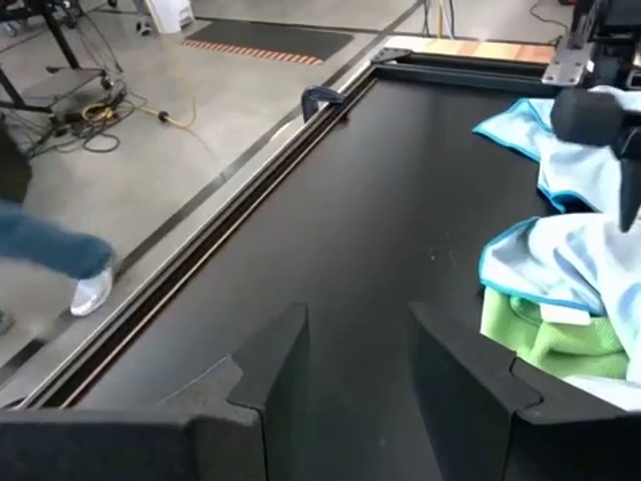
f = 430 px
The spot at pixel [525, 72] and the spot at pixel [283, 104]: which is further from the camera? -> The spot at pixel [283, 104] lies farther out.
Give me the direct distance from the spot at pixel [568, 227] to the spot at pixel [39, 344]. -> About 1.78 metres, straight-line.
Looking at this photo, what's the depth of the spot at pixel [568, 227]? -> About 0.40 metres.
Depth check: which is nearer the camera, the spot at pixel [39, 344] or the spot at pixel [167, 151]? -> Pretty sure it's the spot at pixel [39, 344].
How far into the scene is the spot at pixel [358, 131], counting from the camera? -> It's about 0.68 metres away.
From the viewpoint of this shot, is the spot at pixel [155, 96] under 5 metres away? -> Yes.
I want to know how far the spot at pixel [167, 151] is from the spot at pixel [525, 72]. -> 2.13 metres
